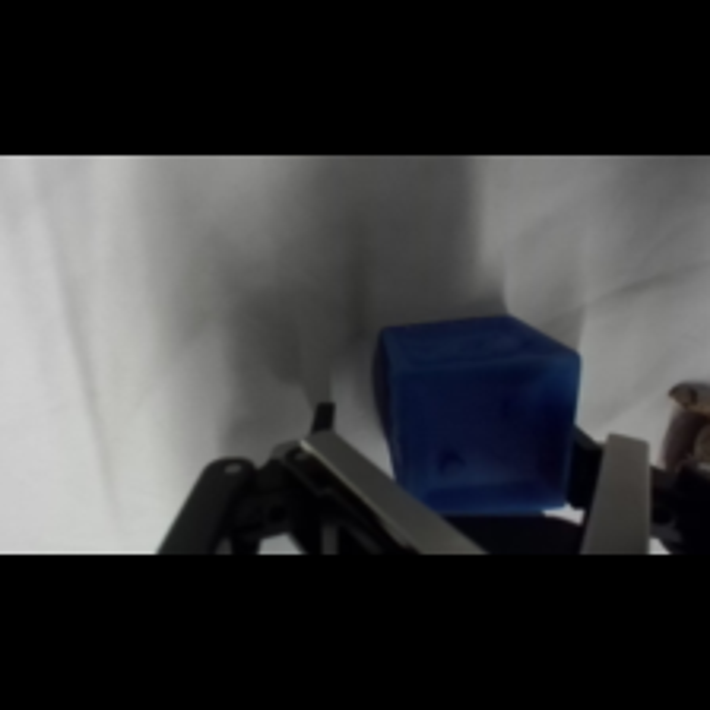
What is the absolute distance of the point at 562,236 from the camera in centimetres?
15.0

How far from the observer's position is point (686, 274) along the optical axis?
6.19 inches

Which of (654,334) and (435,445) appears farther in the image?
(654,334)

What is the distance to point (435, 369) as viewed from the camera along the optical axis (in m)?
0.114

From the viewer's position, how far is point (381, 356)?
144 millimetres

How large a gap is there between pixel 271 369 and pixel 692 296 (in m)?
0.179

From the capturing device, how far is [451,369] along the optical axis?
0.376ft

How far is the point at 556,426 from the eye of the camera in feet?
0.398

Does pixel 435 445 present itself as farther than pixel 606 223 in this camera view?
No

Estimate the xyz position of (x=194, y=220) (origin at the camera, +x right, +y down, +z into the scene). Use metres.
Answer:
(-0.059, -0.051, 0.140)

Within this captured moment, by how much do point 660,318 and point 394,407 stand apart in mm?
130

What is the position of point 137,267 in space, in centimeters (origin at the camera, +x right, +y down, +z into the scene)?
(-8.2, -3.5, 14.4)

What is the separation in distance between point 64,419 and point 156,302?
0.067 metres

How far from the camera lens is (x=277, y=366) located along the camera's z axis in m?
0.159

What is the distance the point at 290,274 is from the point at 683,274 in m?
0.160

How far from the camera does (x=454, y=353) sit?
0.124 m

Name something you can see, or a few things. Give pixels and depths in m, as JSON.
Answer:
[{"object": "blue cube", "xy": [477, 416], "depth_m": 0.120}]
